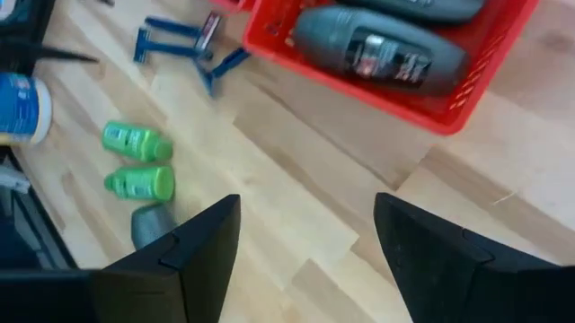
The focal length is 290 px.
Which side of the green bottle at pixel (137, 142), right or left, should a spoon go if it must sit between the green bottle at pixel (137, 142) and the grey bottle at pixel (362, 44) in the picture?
right

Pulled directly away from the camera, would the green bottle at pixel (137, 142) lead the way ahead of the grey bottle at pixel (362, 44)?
yes

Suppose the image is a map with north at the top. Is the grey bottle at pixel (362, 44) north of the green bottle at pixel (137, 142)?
yes

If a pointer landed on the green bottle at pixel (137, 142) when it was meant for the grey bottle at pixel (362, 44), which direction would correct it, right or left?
right

